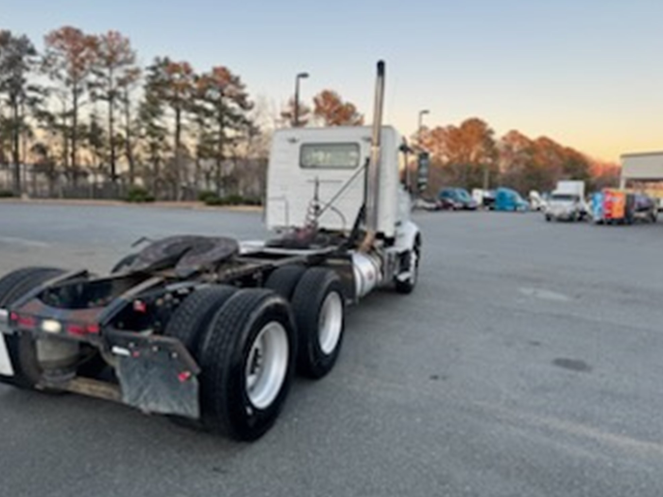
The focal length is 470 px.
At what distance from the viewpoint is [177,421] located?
280cm

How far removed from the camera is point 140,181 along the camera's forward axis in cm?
4766

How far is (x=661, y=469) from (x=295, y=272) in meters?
3.05

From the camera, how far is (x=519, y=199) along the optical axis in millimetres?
49849

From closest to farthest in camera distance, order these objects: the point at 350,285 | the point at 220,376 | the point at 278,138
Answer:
the point at 220,376
the point at 350,285
the point at 278,138

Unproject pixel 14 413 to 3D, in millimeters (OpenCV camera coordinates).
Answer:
(-2257, 1175, 3375)

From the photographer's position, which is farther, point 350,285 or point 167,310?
point 350,285

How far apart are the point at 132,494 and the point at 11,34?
170 ft

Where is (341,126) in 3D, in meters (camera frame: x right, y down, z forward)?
(0.15, -1.86, 7.18)

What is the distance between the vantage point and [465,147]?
74487mm

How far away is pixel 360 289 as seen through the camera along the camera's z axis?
5646mm

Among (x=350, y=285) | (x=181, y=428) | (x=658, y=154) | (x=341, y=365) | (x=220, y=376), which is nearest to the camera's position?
(x=220, y=376)

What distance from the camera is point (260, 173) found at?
4002 centimetres

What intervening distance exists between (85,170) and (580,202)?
4465cm

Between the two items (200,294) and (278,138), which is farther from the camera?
(278,138)

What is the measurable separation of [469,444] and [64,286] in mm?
3040

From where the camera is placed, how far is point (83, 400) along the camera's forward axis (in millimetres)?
3602

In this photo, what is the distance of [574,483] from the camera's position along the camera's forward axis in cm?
277

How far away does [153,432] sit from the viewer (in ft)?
10.3

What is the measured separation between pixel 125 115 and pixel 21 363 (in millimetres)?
48532

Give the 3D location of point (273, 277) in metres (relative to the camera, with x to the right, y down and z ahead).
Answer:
(-0.54, 0.27, 4.43)

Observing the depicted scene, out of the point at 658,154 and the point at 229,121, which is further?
the point at 229,121

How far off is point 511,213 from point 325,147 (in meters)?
39.4
